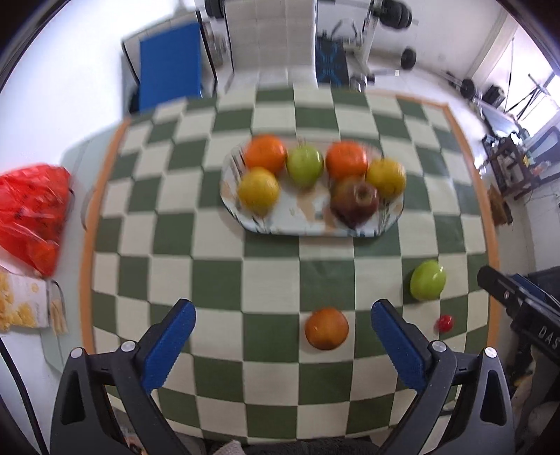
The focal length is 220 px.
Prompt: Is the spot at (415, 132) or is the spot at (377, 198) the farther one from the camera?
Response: The spot at (415, 132).

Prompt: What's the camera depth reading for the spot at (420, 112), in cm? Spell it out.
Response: Thirty-six centimetres.

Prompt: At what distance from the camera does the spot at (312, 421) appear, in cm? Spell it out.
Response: Twenty-four centimetres.

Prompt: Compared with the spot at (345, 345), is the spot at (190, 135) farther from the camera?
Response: Yes.

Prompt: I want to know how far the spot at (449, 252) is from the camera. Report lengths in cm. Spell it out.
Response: Twenty-nine centimetres.

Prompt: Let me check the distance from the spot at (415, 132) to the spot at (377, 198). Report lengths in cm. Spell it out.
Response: Twenty-five centimetres.

